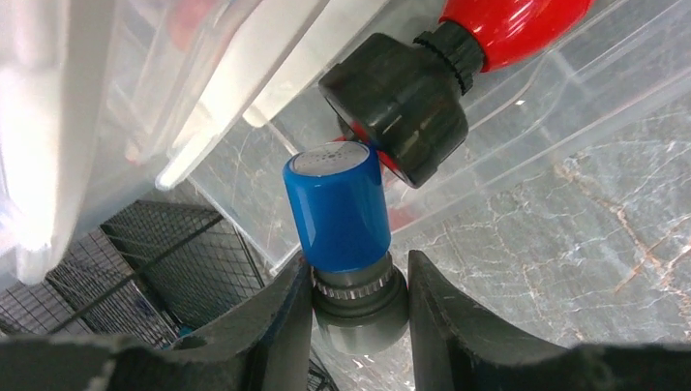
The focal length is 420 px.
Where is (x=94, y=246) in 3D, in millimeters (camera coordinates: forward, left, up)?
(543, 317, -65)

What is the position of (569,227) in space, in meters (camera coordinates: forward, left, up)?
(0.184, -0.102, -0.015)

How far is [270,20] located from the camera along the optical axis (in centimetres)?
11.5

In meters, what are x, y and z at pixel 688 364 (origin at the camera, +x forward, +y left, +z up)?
(0.031, -0.027, -0.013)

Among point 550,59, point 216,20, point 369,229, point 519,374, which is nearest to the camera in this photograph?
point 519,374

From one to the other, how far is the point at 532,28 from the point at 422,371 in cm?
10.1

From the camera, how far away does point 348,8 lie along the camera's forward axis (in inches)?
7.22

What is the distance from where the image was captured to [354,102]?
0.122 meters

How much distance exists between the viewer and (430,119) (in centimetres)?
12.2

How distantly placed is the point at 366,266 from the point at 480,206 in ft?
0.341

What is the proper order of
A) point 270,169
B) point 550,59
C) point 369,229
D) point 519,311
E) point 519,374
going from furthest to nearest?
point 270,169
point 519,311
point 550,59
point 369,229
point 519,374

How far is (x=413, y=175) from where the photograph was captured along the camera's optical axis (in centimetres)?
12.7

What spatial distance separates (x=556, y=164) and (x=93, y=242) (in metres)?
0.557

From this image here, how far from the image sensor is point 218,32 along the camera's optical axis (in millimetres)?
94

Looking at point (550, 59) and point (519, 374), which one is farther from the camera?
point (550, 59)

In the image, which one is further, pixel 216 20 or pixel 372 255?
pixel 372 255

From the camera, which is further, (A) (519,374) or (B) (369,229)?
(B) (369,229)

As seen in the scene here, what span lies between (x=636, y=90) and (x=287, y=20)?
0.119m

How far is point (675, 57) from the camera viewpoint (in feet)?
0.420

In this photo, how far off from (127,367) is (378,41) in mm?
115

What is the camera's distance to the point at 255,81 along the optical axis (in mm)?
135

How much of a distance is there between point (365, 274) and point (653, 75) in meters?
0.116

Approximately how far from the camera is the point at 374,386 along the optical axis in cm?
39.6
